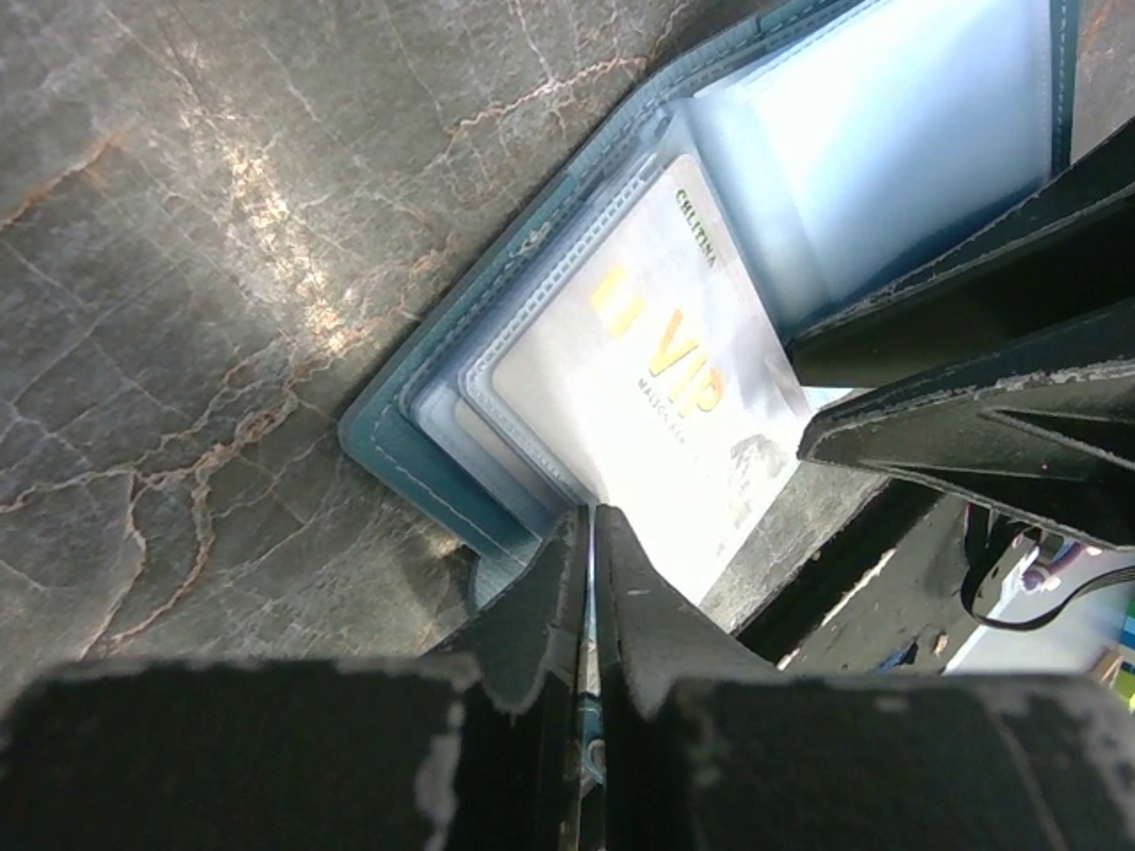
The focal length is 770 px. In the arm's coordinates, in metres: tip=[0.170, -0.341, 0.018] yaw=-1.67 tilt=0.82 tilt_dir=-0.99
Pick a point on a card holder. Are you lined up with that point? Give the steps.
Card holder: at (825, 101)
Spot straight below the gripper: (557, 502)
Offset right in the image ≈ 0.058 m
Offset up in the image ≈ 0.075 m
Image right, in the arm's axes = (cos(yaw), sin(yaw)) = (cos(-1.67), sin(-1.67)) = (-0.099, -0.995)
Image up, in the arm's axes = (-sin(yaw), cos(yaw)) = (0.995, -0.099)
Move = offset right × image right + offset up × image up = 0.058 × (-0.099, -0.995) + 0.075 × (0.995, -0.099) = (0.069, -0.065) m
Target = tip + move = (0.170, -0.341) + (0.069, -0.065) = (0.239, -0.406) m
Length of the move = √(0.069² + (-0.065)²) = 0.095 m
Lined up (within 0.02 m)? 0.095 ≥ 0.02, so no
